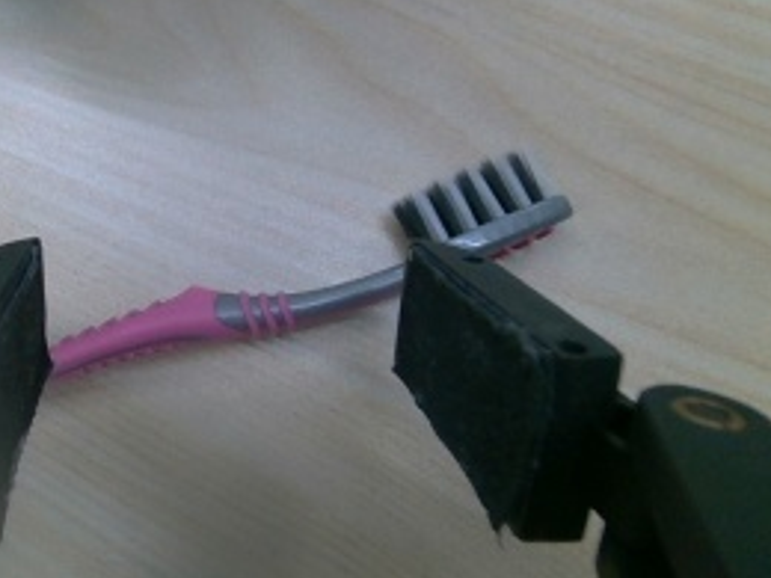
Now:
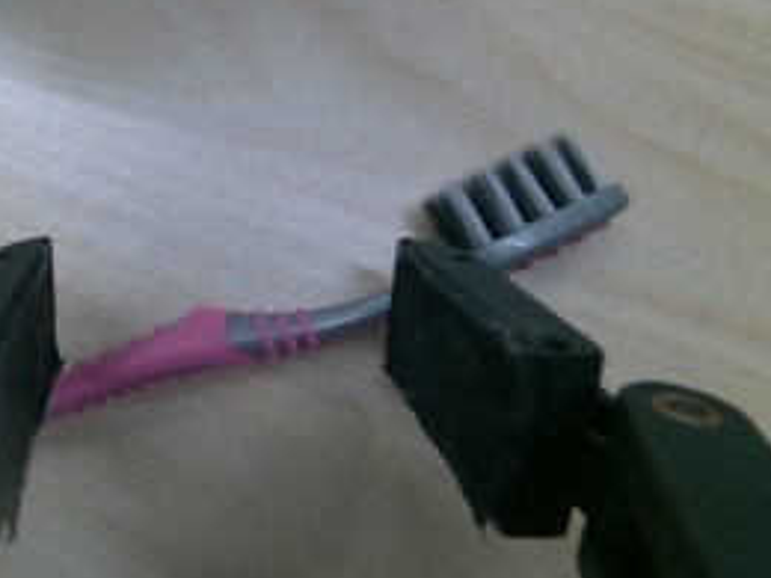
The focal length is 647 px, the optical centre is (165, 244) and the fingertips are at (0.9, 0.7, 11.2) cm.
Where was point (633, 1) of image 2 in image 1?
[588, 40]
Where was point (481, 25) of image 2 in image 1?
[454, 56]
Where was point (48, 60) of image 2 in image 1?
[77, 74]
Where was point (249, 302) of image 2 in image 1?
[237, 285]
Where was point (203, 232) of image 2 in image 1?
[201, 225]
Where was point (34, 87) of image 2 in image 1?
[63, 96]
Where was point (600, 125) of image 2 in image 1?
[554, 146]
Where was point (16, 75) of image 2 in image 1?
[48, 85]
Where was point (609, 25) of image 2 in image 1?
[566, 59]
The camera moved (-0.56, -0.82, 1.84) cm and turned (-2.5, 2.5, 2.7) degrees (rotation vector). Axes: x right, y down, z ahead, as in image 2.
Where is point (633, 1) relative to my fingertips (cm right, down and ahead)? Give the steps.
In image 1: (588, 40)
Lens distortion: small
Corrected for the turn = (588, 40) rotated by (2.5, -2.5, -2.7) degrees = (544, -4)
Disparity in x = 544 - 633 = -89 px
Pixels from centre = 544 - 165 = 379 px
Depth = (focal length * move right - pixels from centre * move ahead) / disparity = (647 * (-0.56) - 379 * 1.84) / (-89) = (-362.32 - 697.36) / (-89) = -1059.68 / (-89) = 11.9 cm
Right of the camera = (x - centre x) * depth / focal length = (633 - 165) * 11.9 / 647 = 8.6 cm
Down from the camera = (y - centre y) * depth / focal length = (1 - 244) * 11.9 / 647 = -4.5 cm
From the fingertips = (right, down, depth) - fingertips = (8.6, -4.5, 11.9) - (0.9, 0.7, 11.2) = (7.7, -5.2, 0.7) cm
If I closed now, would that point be between the fingertips? no
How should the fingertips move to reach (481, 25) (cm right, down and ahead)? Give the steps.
In image 1: (454, 56)
Lens distortion: small
Corrected for the turn = (454, 56) rotated by (2.5, -2.5, -2.7) degrees = (415, 16)
Disparity in x = 415 - 481 = -66 px
Pixels from centre = 415 - 165 = 250 px
Depth = (focal length * move right - pixels from centre * move ahead) / disparity = (647 * (-0.56) - 250 * 1.84) / (-66) = (-362.32 - 460) / (-66) = -822.32 / (-66) = 12.5 cm
Right of the camera = (x - centre x) * depth / focal length = (481 - 165) * 12.5 / 647 = 6.1 cm
Down from the camera = (y - centre y) * depth / focal length = (25 - 244) * 12.5 / 647 = -4.2 cm
From the fingertips = (right, down, depth) - fingertips = (6.1, -4.2, 12.5) - (0.9, 0.7, 11.2) = (5.2, -4.9, 1.3) cm
If I closed now, would that point be between the fingertips? no
